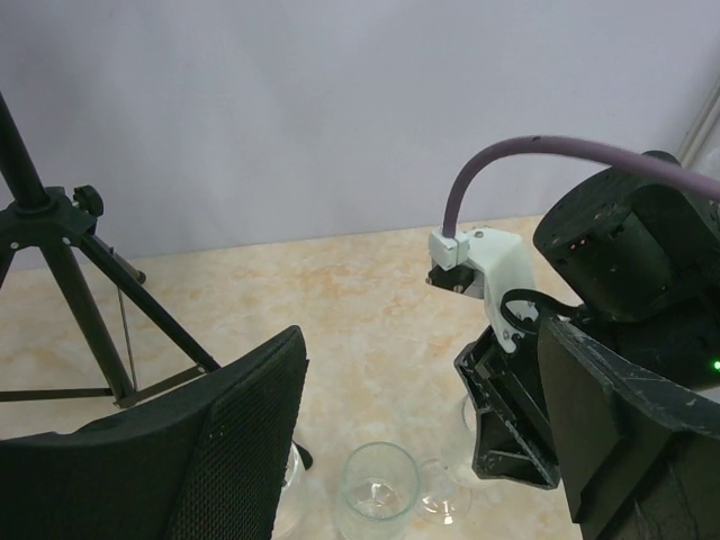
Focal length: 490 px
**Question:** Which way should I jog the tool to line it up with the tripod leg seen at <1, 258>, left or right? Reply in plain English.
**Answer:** With respect to the fingers, the tripod leg seen at <1, 258> is located on the left.

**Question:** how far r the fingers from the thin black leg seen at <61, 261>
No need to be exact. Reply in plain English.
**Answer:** The Euclidean distance from the gripper fingertips to the thin black leg seen at <61, 261> is 36 centimeters.

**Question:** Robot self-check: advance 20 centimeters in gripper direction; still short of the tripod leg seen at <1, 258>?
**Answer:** no

